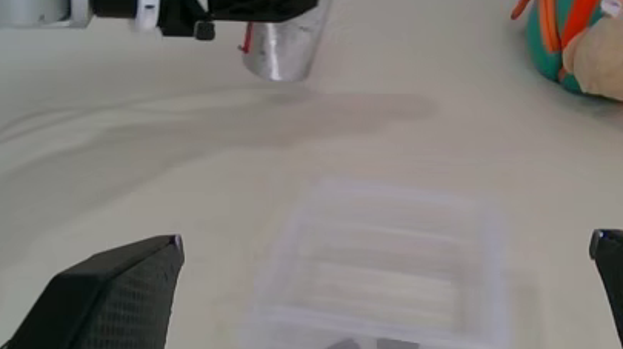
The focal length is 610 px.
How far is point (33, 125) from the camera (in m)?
0.42
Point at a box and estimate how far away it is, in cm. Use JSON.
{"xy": [380, 302], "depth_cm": 30.4}
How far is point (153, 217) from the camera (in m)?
0.34
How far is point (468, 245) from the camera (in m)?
0.34
